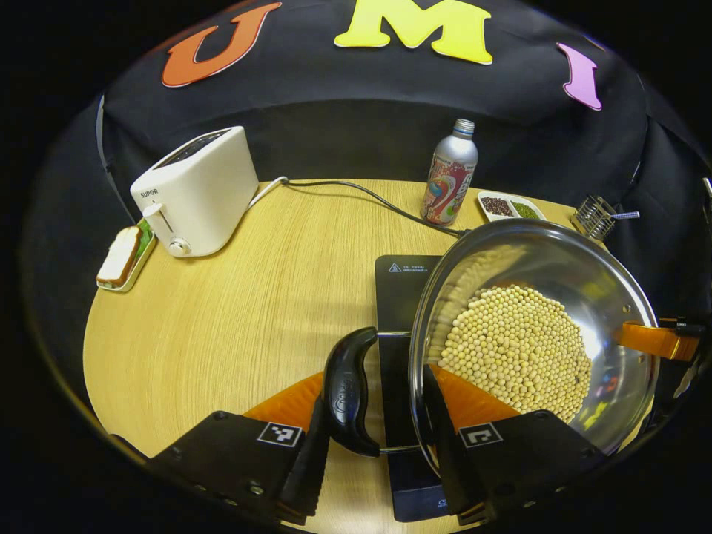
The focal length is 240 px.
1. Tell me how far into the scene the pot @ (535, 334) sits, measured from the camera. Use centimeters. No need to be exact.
16
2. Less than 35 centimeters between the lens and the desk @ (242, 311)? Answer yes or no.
yes
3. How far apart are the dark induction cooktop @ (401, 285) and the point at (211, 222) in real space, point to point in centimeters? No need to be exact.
27
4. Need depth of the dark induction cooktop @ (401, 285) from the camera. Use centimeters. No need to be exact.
20
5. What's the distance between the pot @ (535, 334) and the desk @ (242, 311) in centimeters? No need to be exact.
31
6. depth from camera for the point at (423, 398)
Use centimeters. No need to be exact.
9
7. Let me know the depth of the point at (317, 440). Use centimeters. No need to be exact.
7
